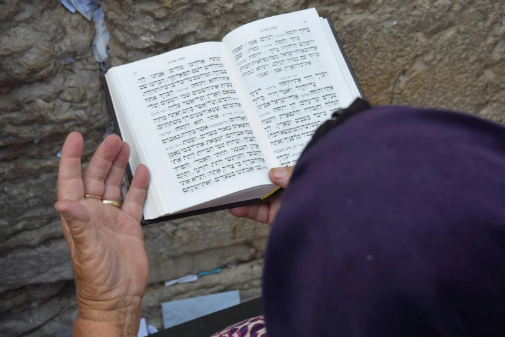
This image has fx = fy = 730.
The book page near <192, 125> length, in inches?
I'd say 5.9 inches.
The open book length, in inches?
Estimated 9.5 inches.
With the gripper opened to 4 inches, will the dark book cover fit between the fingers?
No
